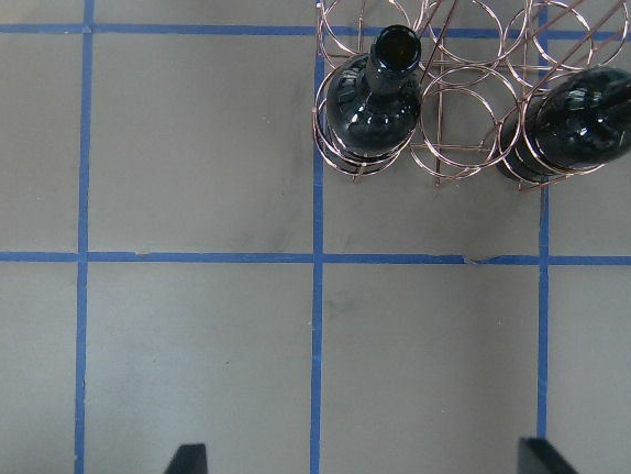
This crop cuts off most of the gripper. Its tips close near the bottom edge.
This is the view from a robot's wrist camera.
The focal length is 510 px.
Q1. What left/right and up/down correction puts the bottle at [590, 120] dead ahead of the jaws?
a) left 0.18 meters, down 0.14 meters
b) right 0.18 meters, up 0.14 meters
c) right 0.18 meters, down 0.14 meters
d) left 0.18 meters, up 0.14 meters
A1. b)

Q2. Along the gripper's forward direction, how far do the fingertips have left to the bottle at [590, 120]?
a) 0.41 meters
b) 0.21 meters
A2. b)

